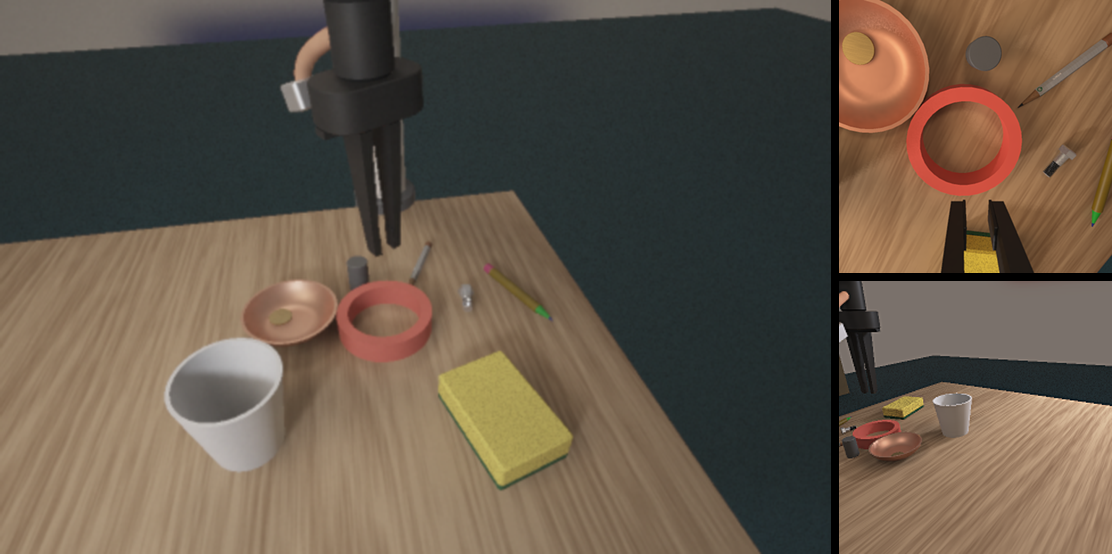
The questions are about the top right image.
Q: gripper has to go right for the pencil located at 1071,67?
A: yes
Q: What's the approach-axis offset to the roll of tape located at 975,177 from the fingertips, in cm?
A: roughly 9.1 centimeters
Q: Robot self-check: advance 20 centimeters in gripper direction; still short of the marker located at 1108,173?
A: no
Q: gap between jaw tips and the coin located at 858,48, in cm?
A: roughly 15.4 centimeters
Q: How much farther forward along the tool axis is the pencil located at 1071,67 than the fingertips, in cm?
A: roughly 10.0 centimeters
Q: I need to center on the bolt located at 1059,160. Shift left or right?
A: right
